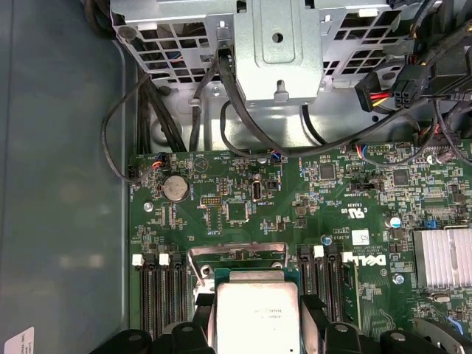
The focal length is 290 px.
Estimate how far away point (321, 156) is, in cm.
23.7
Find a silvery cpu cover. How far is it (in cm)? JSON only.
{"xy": [237, 253], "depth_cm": 22.5}
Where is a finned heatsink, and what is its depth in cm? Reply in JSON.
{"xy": [442, 258], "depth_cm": 21.3}
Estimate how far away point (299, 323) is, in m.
0.147
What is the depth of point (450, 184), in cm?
23.0
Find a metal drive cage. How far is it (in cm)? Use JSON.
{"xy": [272, 44], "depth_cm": 16.3}
